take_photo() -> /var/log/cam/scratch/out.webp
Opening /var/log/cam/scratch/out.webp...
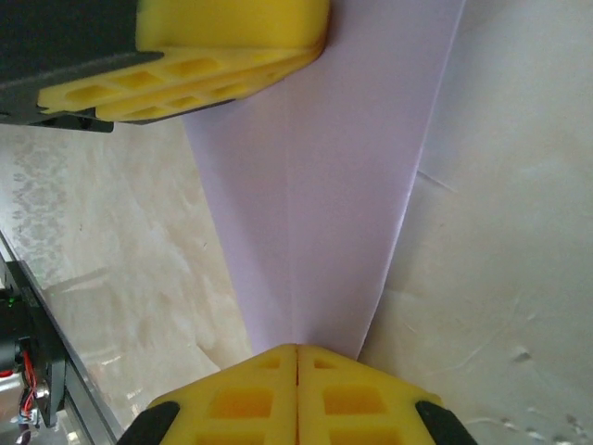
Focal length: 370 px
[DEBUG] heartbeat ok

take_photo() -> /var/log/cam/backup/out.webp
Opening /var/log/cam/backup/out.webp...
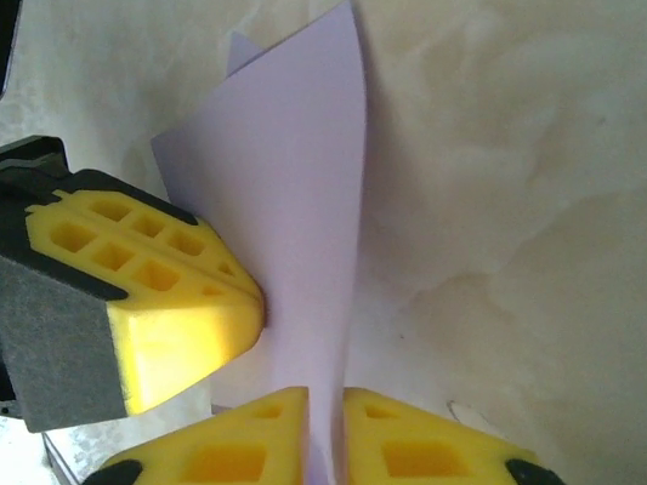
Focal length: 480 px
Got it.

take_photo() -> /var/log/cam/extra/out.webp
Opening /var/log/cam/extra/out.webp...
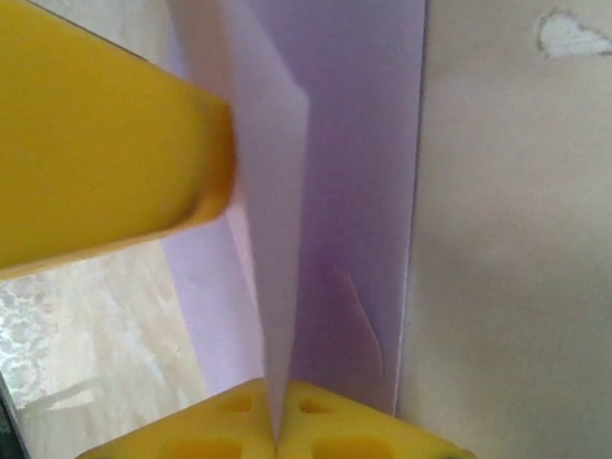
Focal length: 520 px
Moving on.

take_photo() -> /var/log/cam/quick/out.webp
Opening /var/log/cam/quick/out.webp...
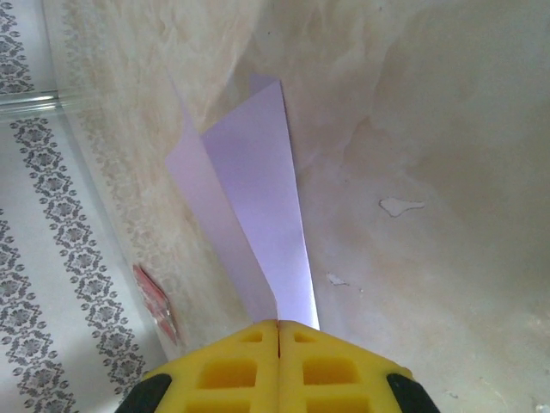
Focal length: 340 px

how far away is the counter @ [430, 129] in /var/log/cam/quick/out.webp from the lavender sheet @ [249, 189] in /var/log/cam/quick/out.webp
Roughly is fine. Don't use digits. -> Nine centimetres
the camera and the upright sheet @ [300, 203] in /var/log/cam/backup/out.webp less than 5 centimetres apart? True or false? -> False
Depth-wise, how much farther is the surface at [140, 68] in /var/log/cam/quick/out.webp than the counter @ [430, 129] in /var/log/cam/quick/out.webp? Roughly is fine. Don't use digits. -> Seventeen centimetres
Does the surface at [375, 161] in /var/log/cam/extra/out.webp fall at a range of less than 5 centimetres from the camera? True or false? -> False
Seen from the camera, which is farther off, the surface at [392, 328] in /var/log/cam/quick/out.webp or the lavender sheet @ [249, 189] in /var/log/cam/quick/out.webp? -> The lavender sheet @ [249, 189] in /var/log/cam/quick/out.webp
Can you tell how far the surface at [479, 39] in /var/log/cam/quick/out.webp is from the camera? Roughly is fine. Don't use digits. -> Eight centimetres
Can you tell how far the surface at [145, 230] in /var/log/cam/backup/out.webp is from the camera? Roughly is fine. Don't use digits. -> Fourteen centimetres
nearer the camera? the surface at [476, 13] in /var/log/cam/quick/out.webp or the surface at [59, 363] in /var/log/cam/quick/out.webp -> The surface at [476, 13] in /var/log/cam/quick/out.webp
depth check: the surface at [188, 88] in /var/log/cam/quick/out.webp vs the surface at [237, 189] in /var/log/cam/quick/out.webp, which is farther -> The surface at [188, 88] in /var/log/cam/quick/out.webp
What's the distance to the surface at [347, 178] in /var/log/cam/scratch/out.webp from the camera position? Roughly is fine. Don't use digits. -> Nine centimetres
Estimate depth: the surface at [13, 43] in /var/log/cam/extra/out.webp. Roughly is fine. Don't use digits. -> Four centimetres
